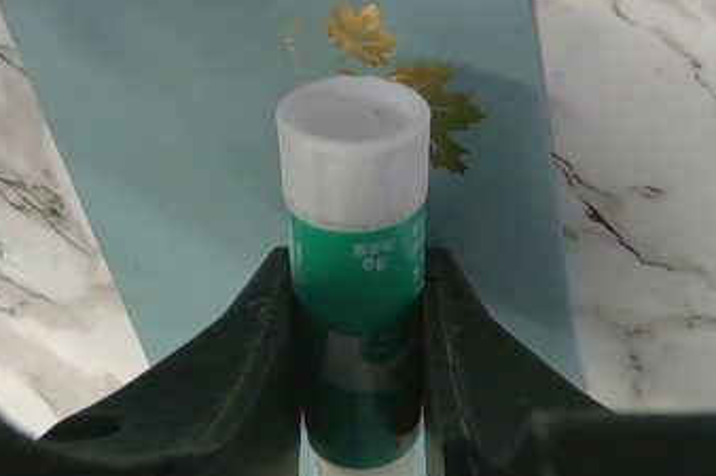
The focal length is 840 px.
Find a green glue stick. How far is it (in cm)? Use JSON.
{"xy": [350, 130], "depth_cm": 10.2}
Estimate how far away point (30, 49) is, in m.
0.171
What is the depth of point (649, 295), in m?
0.137
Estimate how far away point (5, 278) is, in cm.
21.8
